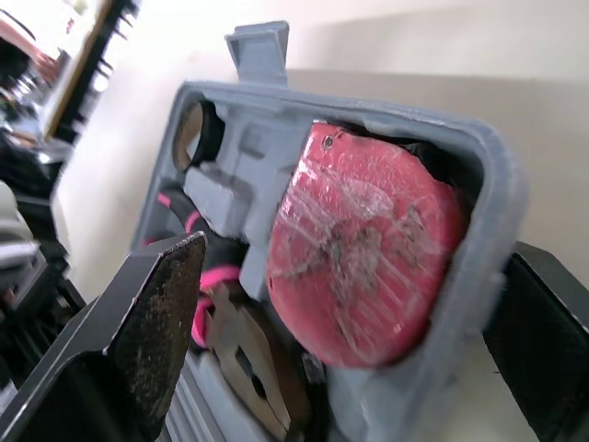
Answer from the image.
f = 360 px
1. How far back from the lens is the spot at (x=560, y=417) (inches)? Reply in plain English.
Along the camera's viewing axis, the spot at (x=560, y=417) is 2.5 inches out.
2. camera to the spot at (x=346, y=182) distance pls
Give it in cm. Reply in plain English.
From the lens, the spot at (x=346, y=182) is about 9.2 centimeters away.
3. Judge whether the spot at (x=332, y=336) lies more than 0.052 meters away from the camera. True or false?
True
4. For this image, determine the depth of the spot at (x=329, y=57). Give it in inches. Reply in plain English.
The spot at (x=329, y=57) has a depth from the camera of 6.6 inches.
